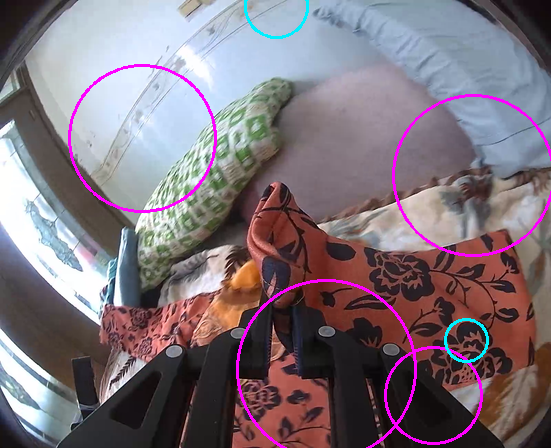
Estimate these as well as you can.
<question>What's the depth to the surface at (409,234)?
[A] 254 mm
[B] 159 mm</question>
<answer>[A] 254 mm</answer>
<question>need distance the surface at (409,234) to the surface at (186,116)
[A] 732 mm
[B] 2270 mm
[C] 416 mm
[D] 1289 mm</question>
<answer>[A] 732 mm</answer>
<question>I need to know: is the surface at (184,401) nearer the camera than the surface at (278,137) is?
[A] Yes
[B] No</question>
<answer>[A] Yes</answer>
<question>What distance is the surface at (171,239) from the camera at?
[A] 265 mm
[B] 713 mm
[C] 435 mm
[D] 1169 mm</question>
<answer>[C] 435 mm</answer>
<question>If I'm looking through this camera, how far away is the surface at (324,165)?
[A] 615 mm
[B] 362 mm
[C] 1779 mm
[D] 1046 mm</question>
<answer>[B] 362 mm</answer>
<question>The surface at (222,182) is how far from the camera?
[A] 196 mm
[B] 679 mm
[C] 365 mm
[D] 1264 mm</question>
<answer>[C] 365 mm</answer>
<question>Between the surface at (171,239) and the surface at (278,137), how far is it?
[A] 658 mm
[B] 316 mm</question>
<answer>[B] 316 mm</answer>
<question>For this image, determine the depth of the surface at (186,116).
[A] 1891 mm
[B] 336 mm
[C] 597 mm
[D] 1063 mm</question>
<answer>[C] 597 mm</answer>
